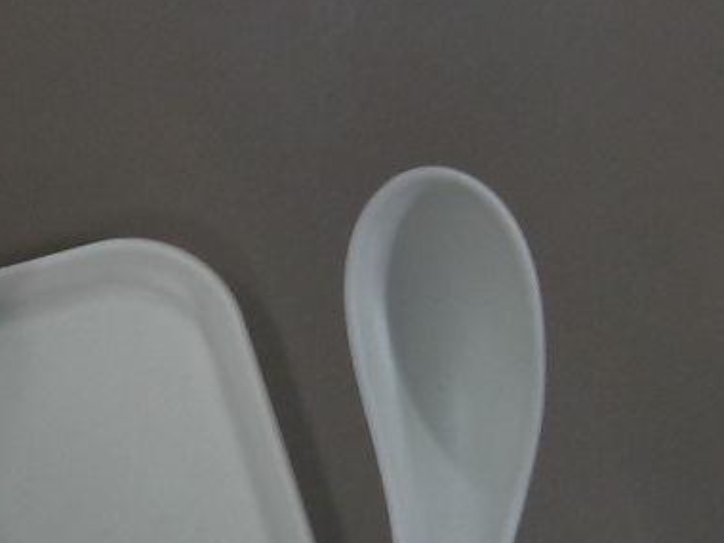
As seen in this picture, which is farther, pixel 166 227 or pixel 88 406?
pixel 166 227

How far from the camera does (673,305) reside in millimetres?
328

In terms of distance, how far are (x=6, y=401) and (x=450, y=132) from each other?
17.1cm

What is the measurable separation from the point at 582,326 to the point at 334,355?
9.3 cm

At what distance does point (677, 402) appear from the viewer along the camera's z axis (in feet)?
1.047

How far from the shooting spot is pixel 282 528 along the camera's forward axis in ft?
0.864

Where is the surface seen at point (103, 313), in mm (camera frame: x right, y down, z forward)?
(-77, 13, 266)

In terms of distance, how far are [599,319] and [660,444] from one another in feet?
0.161

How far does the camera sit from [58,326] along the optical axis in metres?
0.262

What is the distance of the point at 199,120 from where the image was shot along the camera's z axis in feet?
0.953

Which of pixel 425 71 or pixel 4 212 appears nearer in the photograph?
pixel 4 212

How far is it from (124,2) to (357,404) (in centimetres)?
15.2

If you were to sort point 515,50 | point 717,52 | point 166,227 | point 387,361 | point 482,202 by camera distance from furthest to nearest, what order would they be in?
point 717,52 > point 515,50 > point 482,202 > point 166,227 > point 387,361

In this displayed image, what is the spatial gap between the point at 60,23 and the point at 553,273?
7.32 inches

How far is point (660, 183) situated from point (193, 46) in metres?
0.181

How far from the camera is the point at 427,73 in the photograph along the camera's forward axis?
32.0cm

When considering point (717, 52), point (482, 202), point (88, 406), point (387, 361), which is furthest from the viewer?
point (717, 52)

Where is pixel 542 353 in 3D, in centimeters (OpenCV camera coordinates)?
(5.7, 2.6, 28.0)

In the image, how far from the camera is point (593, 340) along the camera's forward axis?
31.5 cm

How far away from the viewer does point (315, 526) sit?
0.888 ft

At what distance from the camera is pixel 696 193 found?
34.4 centimetres

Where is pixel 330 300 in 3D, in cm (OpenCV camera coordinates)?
(-1.0, 0.9, 28.9)

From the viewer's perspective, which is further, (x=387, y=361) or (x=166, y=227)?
(x=166, y=227)
